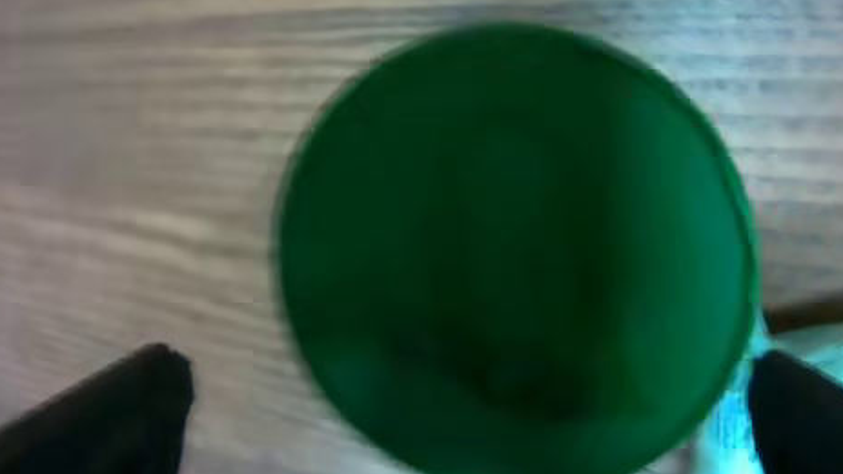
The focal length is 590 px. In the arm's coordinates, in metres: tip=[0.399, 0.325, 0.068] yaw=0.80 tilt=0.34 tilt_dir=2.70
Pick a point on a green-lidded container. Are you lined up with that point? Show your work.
Green-lidded container: pixel (516, 243)
Going straight down, the gripper lands at: (479, 378)
Error right in the image ~ 0.007 m
Error up in the image ~ 0.026 m
Image right, in the arm's axes = (cos(yaw), sin(yaw)) = (cos(0.80), sin(0.80)) = (0.697, 0.717)
Image up, in the arm's axes = (-sin(yaw), cos(yaw)) = (-0.717, 0.697)
Move = error right * image right + error up * image up = 0.007 * (0.697, 0.717) + 0.026 * (-0.717, 0.697) = (-0.014, 0.023) m
New position = tip + move = (0.399, 0.325) + (-0.014, 0.023) = (0.385, 0.348) m
Distance to move = sqrt((-0.014)**2 + 0.023**2) = 0.027 m
Lined up (within 0.02 m)? 0.027 >= 0.02, so no
